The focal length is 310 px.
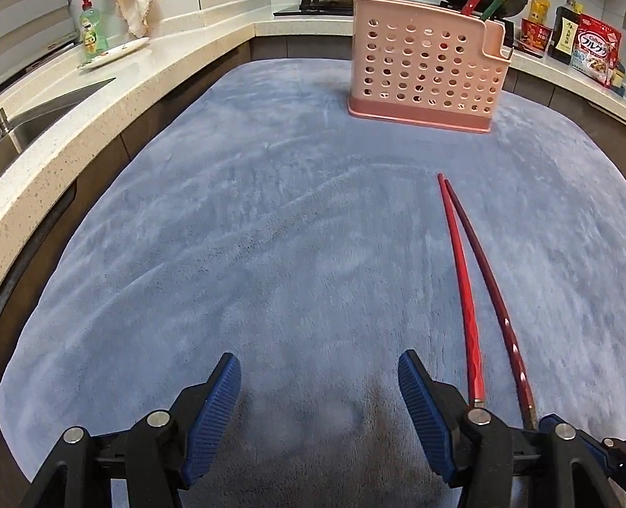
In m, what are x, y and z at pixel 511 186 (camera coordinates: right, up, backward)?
(0.198, 0.071, -0.265)

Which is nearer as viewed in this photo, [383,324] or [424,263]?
[383,324]

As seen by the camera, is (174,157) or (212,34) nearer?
(174,157)

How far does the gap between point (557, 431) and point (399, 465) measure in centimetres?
9.2

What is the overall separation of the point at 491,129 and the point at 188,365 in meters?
0.423

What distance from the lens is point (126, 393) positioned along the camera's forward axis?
0.147m

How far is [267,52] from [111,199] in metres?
0.630

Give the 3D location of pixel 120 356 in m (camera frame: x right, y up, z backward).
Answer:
(-0.120, -0.062, -0.160)

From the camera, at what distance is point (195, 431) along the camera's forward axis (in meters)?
0.070

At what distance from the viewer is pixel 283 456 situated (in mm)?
130

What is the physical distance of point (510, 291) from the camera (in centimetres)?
18.9

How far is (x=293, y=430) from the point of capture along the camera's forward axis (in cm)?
13.9

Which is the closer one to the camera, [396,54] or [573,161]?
[396,54]

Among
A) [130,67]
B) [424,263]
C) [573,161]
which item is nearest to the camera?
[424,263]

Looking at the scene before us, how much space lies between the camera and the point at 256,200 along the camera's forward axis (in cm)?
24.3

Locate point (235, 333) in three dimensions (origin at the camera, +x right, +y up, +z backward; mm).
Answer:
(-44, -45, -173)

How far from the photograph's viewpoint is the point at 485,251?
8.32 inches

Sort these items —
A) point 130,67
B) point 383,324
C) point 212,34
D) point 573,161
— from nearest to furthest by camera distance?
point 383,324 → point 573,161 → point 130,67 → point 212,34

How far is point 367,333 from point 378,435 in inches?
2.29

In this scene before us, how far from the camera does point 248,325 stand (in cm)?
17.6

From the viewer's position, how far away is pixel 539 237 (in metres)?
0.223

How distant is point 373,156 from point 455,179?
8.1 cm

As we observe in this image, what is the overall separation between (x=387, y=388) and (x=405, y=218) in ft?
0.423
